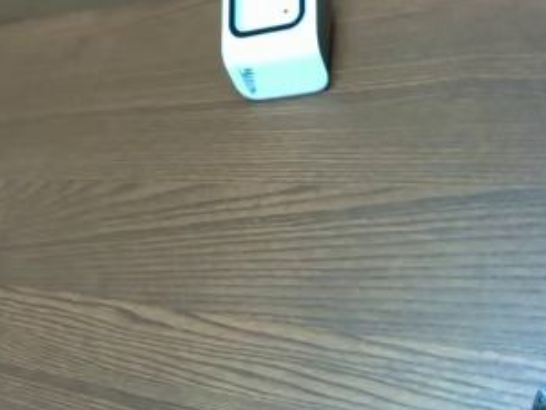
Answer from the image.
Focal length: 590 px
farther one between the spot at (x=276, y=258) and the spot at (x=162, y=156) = the spot at (x=162, y=156)
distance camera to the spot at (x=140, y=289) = 20.2 in
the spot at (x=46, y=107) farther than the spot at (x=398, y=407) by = 11.7 in
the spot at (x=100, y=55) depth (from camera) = 27.4 in
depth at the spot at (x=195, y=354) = 18.2 in
